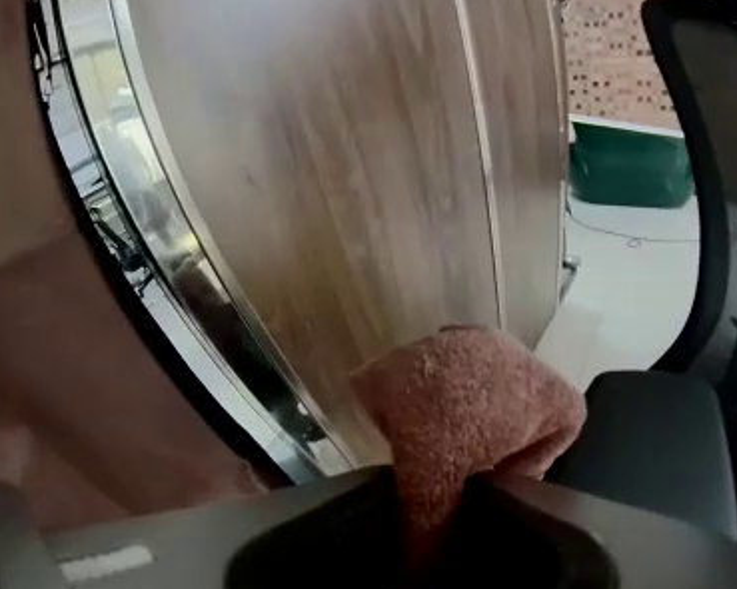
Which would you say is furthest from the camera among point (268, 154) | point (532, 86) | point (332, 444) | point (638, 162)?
point (638, 162)

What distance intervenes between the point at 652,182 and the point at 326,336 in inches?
98.20

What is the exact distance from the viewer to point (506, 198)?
44.1 centimetres

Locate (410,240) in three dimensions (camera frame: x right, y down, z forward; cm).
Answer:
(4.3, -5.6, 31.0)

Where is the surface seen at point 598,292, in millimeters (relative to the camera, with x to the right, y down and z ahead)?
(973, -20, 1056)

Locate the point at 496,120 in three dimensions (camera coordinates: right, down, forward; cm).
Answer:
(17.2, -25.3, 37.4)

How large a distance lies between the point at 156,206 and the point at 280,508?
0.542 feet

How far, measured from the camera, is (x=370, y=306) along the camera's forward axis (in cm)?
28.9

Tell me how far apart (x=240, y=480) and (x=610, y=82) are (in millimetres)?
3066

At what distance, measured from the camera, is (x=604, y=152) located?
5.253 feet

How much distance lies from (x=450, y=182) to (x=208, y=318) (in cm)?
28.5

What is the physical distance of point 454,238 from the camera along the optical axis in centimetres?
36.5

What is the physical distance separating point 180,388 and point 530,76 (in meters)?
0.65

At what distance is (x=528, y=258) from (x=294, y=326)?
1.680ft

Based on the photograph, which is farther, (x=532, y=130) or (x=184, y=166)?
(x=532, y=130)

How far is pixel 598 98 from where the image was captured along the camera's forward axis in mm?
1783

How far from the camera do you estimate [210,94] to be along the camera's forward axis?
0.16 meters

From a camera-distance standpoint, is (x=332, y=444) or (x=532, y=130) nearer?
(x=332, y=444)

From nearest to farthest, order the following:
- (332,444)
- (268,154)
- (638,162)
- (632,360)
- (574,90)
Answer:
1. (268,154)
2. (332,444)
3. (632,360)
4. (638,162)
5. (574,90)

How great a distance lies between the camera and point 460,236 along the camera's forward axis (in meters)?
0.37

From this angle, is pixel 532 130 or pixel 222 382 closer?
pixel 222 382

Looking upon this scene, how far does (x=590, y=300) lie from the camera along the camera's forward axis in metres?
1.03

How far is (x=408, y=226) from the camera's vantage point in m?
0.30
